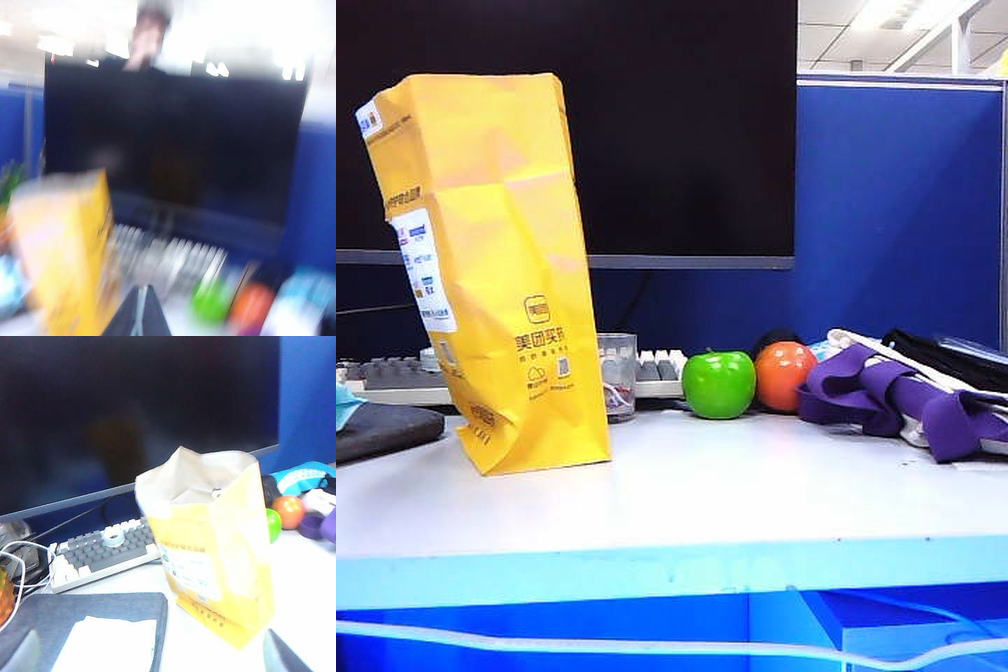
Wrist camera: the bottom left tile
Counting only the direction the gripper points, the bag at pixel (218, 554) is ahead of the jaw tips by 23.4 centimetres.
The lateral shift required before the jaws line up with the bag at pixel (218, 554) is 5.4 centimetres right.
